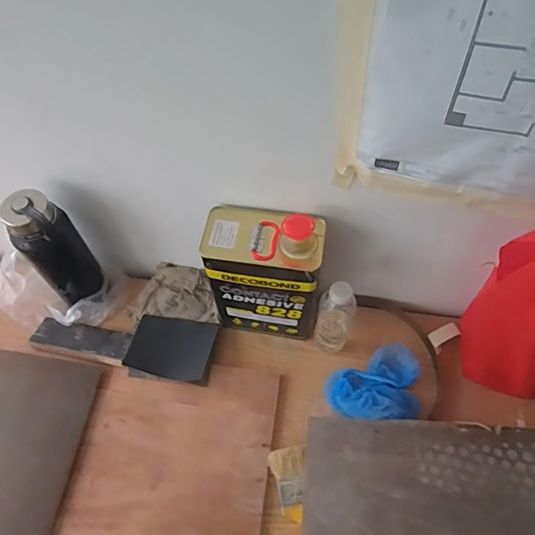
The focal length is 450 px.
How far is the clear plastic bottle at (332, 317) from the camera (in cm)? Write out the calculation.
Edges: (345, 281), (325, 351)
Actual size ~ 11.4 cm
Size in pixels = sqrt((345 - 325)**2 + (351 - 281)**2) = 73 px
Depth = focal length * actual size / size in pixels = 450 * 11.4 / 73 = 70.3 cm
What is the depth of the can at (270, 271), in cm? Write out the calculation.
Edges: (263, 208), (263, 332)
Actual size ~ 19.3 cm
Size in pixels = 332 - 208 = 124 px
Depth = focal length * actual size / size in pixels = 450 * 19.3 / 124 = 70.0 cm
